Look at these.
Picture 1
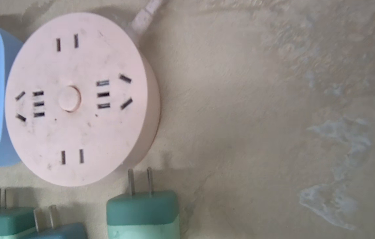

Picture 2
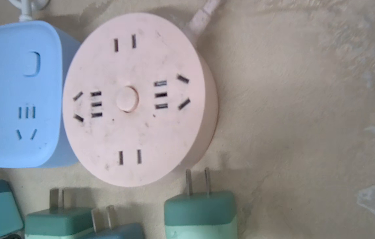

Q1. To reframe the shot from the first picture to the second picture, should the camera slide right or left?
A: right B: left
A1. B

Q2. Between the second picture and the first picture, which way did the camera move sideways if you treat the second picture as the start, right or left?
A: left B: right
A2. B

